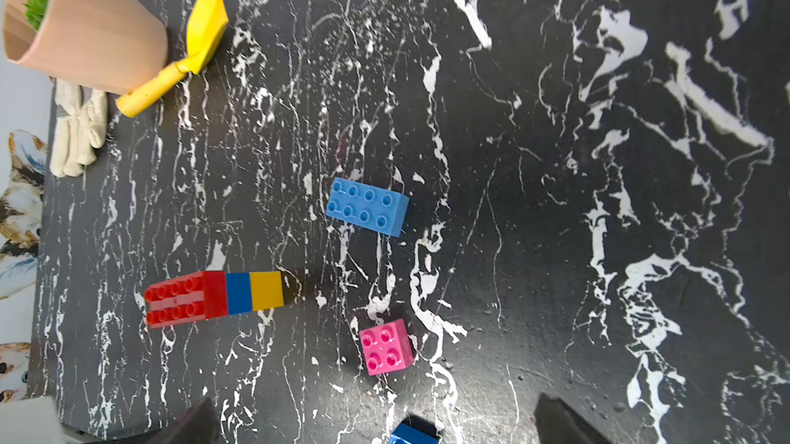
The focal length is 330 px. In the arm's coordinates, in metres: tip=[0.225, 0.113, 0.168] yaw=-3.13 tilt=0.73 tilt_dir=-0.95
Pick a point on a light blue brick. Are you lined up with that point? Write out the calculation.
Light blue brick: pixel (366, 206)
Going straight down, the gripper lands at: (481, 329)
Offset right in the image ≈ -0.084 m
Offset up in the image ≈ 0.086 m
Image right, in the arm's axes = (cos(yaw), sin(yaw)) = (cos(-3.13), sin(-3.13)) = (-1.000, -0.012)
Image up, in the arm's axes = (-sin(yaw), cos(yaw)) = (0.012, -1.000)
Move = offset right × image right + offset up × image up = -0.084 × (-1.000, -0.012) + 0.086 × (0.012, -1.000) = (0.085, -0.085) m
New position = tip + move = (0.225, 0.113) + (0.085, -0.085) = (0.310, 0.028) m
Length of the move = √(0.085² + (-0.085)²) = 0.120 m
Lined up (within 0.02 m)? 0.120 ≥ 0.02, so no
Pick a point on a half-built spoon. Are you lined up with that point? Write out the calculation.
Half-built spoon: pixel (220, 297)
Going straight down, the gripper lands at: (481, 329)
Offset right in the image ≈ -0.171 m
Offset up in the image ≈ 0.019 m
Image right, in the arm's axes = (cos(yaw), sin(yaw)) = (cos(-3.13), sin(-3.13)) = (-1.000, -0.012)
Image up, in the arm's axes = (-sin(yaw), cos(yaw)) = (0.012, -1.000)
Move = offset right × image right + offset up × image up = -0.171 × (-1.000, -0.012) + 0.019 × (0.012, -1.000) = (0.171, -0.017) m
New position = tip + move = (0.225, 0.113) + (0.171, -0.017) = (0.396, 0.096) m
Length of the move = √(0.171² + (-0.017)²) = 0.172 m
Lined up (within 0.02 m)? 0.172 ≥ 0.02, so no
